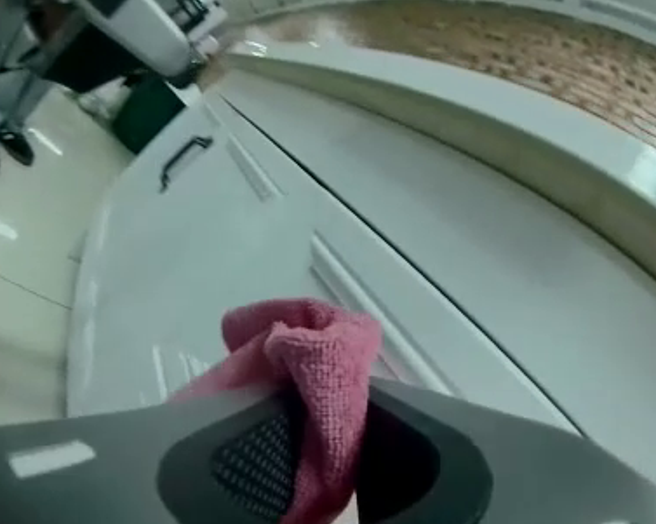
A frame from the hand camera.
the pink cloth distance from lens (inches): 3.0
the spot at x=392, y=356 distance from lens (inches): 5.6
